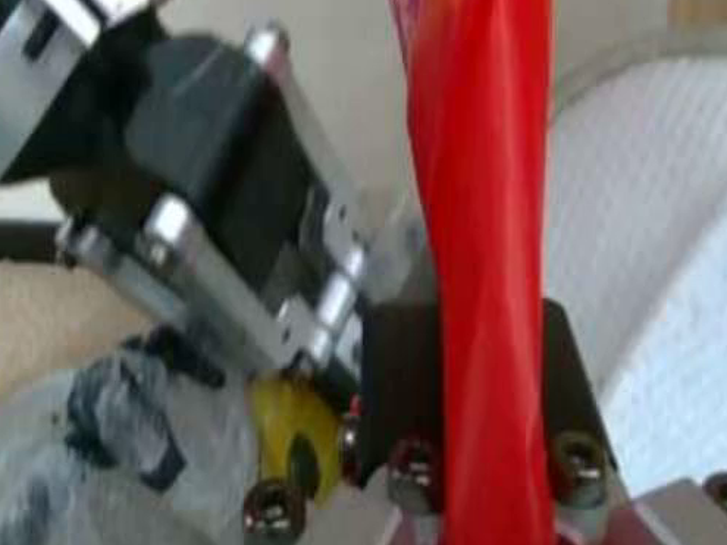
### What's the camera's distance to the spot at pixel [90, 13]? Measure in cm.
Depth: 13.1 centimetres.

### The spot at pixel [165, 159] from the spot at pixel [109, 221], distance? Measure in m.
approx 0.033 metres

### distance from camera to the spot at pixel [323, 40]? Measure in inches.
The depth is 30.3 inches.

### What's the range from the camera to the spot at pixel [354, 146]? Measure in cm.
About 80.0 centimetres from the camera.

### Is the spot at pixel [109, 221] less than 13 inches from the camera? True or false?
True.

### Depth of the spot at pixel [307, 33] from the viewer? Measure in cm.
The camera is 77.1 centimetres from the spot at pixel [307, 33].

